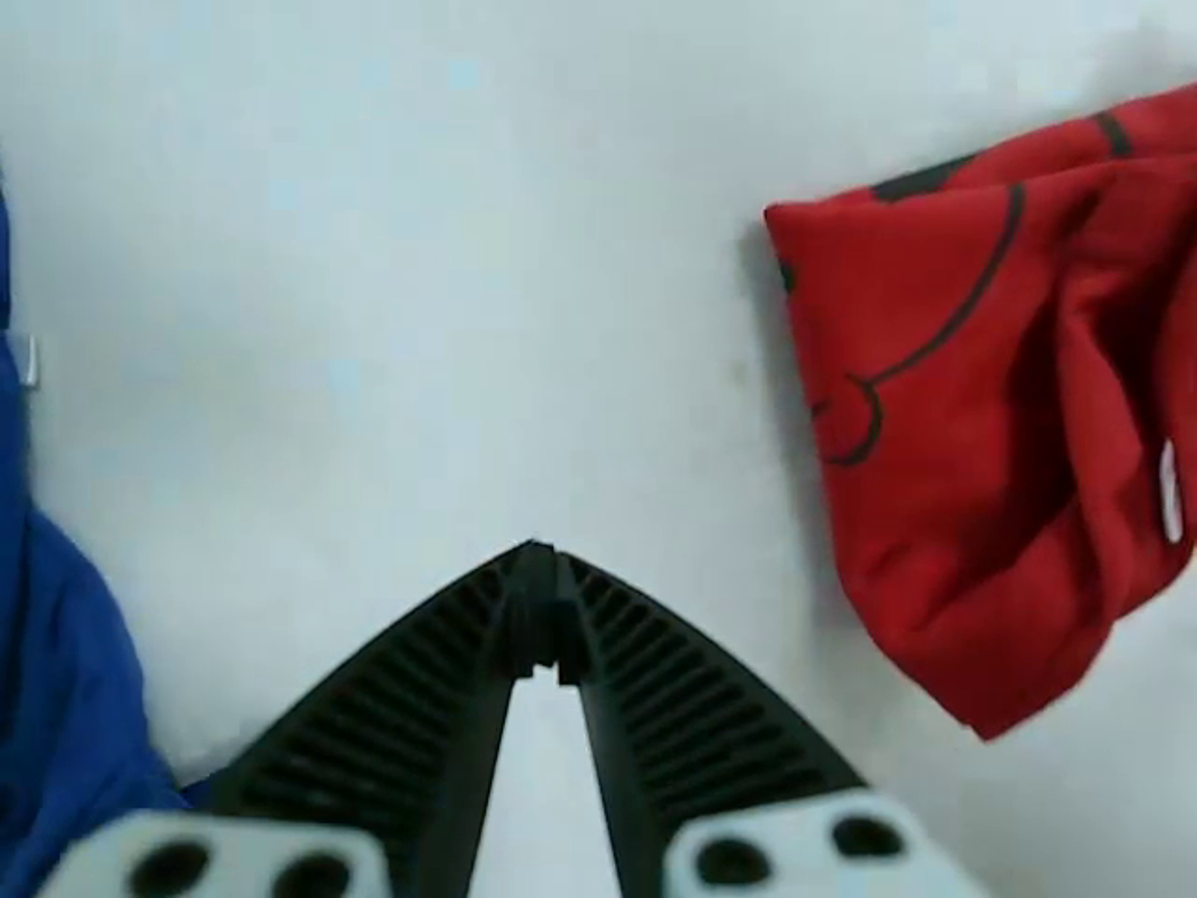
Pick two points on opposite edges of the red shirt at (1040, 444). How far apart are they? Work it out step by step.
Actual size ≈ 12.1 cm
Opposite edges: (980, 152), (1087, 668)
Size in pixels = sqrt((1087 - 980)^2 + (668 - 152)^2) = 527 px
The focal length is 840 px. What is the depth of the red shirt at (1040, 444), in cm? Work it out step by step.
Distance = focal length * actual size / size in pixels = 840 * 12.1 / 527 = 19.3 cm
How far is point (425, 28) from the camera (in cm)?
19.6
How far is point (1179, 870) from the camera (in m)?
0.24
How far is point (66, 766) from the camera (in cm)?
21.8
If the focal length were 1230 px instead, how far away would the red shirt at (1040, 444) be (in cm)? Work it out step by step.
Distance = focal length * actual size / size in pixels = 1230 * 12.1 / 527 = 28.2 cm
